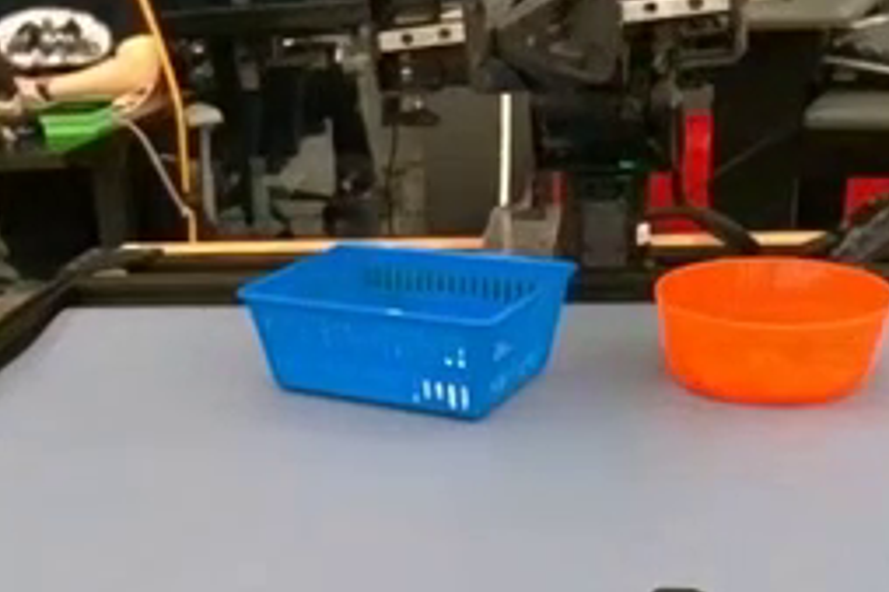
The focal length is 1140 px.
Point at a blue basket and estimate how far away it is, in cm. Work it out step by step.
Pixel: (404, 327)
Opposite edges: (254, 319), (551, 342)
Span in the image = sqrt((551 - 254)**2 + (342 - 319)**2) = 298 px
Physical span ~ 16.0 cm
Depth = focal length * physical span / span in the image = 1140 * 16.0 / 298 = 61.2 cm
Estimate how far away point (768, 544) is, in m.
0.44
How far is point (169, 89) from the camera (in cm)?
226.4
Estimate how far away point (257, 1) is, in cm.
307.7
